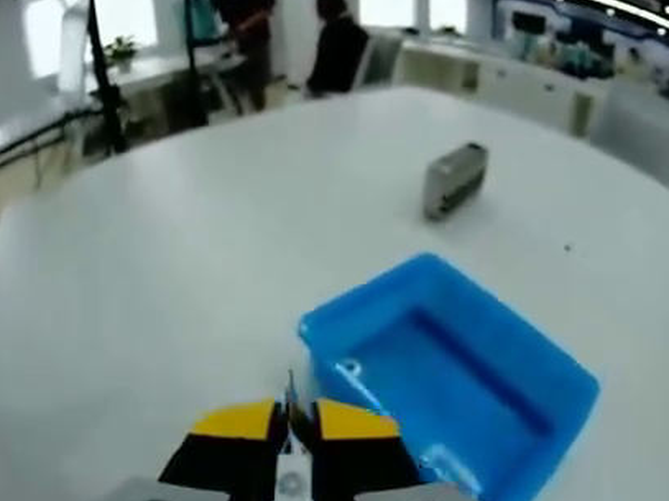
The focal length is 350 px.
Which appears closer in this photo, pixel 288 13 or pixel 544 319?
pixel 544 319

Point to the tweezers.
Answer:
[288,390]

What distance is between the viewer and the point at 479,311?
22.5 cm

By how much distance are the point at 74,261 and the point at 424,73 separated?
350.7 cm

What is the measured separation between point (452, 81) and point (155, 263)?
12.044 feet

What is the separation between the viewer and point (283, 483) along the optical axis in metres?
0.173

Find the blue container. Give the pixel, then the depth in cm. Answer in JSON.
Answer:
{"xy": [452, 378], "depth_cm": 23.2}

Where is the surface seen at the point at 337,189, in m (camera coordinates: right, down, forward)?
(0.005, -0.080, 0.455)

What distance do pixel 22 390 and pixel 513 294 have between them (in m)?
0.449

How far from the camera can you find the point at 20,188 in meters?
2.034

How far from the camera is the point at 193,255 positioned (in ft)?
1.114

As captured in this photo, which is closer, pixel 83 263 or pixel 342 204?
pixel 83 263

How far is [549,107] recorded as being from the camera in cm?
192.7

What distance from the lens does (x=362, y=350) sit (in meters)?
0.253

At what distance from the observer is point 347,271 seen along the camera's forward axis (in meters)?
0.328

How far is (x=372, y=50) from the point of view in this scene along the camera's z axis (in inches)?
60.26

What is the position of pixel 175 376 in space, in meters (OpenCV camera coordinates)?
(-0.114, 0.096, 0.226)

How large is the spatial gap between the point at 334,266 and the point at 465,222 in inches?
7.03

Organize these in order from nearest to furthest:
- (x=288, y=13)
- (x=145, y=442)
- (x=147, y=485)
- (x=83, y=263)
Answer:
(x=147, y=485) → (x=145, y=442) → (x=83, y=263) → (x=288, y=13)
